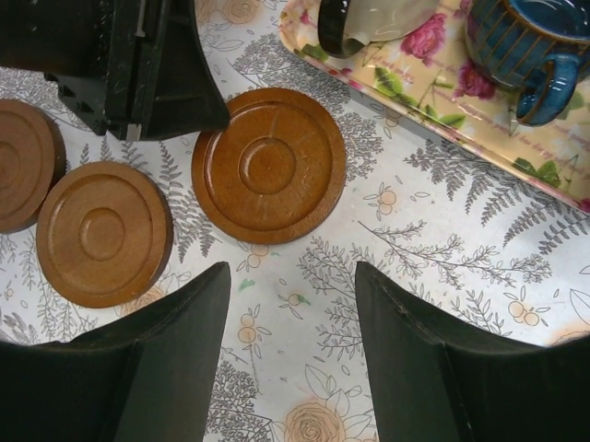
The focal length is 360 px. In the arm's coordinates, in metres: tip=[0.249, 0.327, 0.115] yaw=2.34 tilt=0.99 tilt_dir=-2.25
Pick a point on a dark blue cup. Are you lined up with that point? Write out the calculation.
Dark blue cup: at (529, 45)
Where the gripper would land if it went straight down: (321, 268)
Gap right in the image ≈ 0.112 m
Gap up in the image ≈ 0.111 m
Image right, in the arm's axes = (cos(yaw), sin(yaw)) = (cos(2.34), sin(2.34)) = (-0.696, 0.718)
Image up, in the arm's axes = (-sin(yaw), cos(yaw)) = (-0.718, -0.696)
Move = gap right × image right + gap up × image up = 0.112 × (-0.696, 0.718) + 0.111 × (-0.718, -0.696) = (-0.158, 0.003) m
Goal = tip + move = (0.249, 0.327) + (-0.158, 0.003) = (0.091, 0.330) m
Distance to move = √((-0.158)² + 0.003²) = 0.158 m
Lined up (within 0.02 m)? 0.158 ≥ 0.02, so no
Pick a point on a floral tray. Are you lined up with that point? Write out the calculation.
Floral tray: at (420, 74)
Where the gripper would land if it went straight down: (321, 268)
Gap right in the image ≈ 0.069 m
Gap up in the image ≈ 0.130 m
Image right, in the arm's axes = (cos(yaw), sin(yaw)) = (cos(2.34), sin(2.34)) = (-0.696, 0.718)
Image up, in the arm's axes = (-sin(yaw), cos(yaw)) = (-0.718, -0.696)
Move = gap right × image right + gap up × image up = 0.069 × (-0.696, 0.718) + 0.130 × (-0.718, -0.696) = (-0.141, -0.041) m
Goal = tip + move = (0.249, 0.327) + (-0.141, -0.041) = (0.108, 0.286) m
Distance to move = √((-0.141)² + (-0.041)²) = 0.147 m
Lined up (within 0.02 m)? 0.147 ≥ 0.02, so no
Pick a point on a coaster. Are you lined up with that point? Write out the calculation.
Coaster: at (269, 175)
Where the gripper would land if it went straight down: (321, 268)
Gap right in the image ≈ -0.034 m
Gap up in the image ≈ 0.064 m
Image right, in the arm's axes = (cos(yaw), sin(yaw)) = (cos(2.34), sin(2.34)) = (-0.696, 0.718)
Image up, in the arm's axes = (-sin(yaw), cos(yaw)) = (-0.718, -0.696)
Move = gap right × image right + gap up × image up = -0.034 × (-0.696, 0.718) + 0.064 × (-0.718, -0.696) = (-0.022, -0.069) m
Goal = tip + move = (0.249, 0.327) + (-0.022, -0.069) = (0.227, 0.258) m
Distance to move = √((-0.022)² + (-0.069)²) = 0.072 m
Lined up (within 0.02 m)? 0.072 ≥ 0.02, so no
